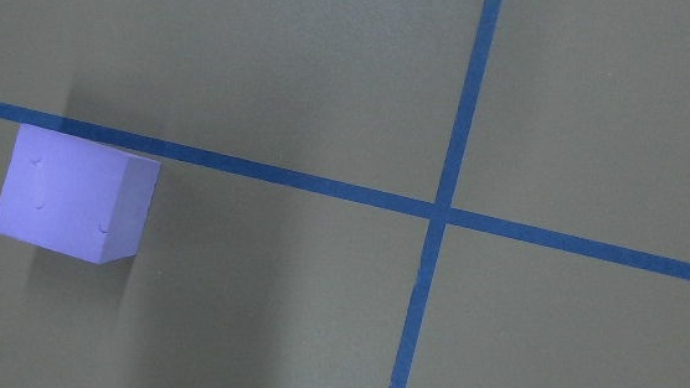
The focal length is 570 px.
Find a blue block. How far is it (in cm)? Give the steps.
Pixel: (76, 195)
Edges: (6, 177), (145, 217)
Size in the image = sqrt((145 - 6)^2 + (217 - 177)^2) = 145 px
Actual size ≈ 7.9 cm
Depth = focal length * actual size / size in the image = 570 * 7.9 / 145 = 31.1 cm
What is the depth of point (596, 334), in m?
0.346
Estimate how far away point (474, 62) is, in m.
0.348
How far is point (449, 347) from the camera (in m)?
0.351
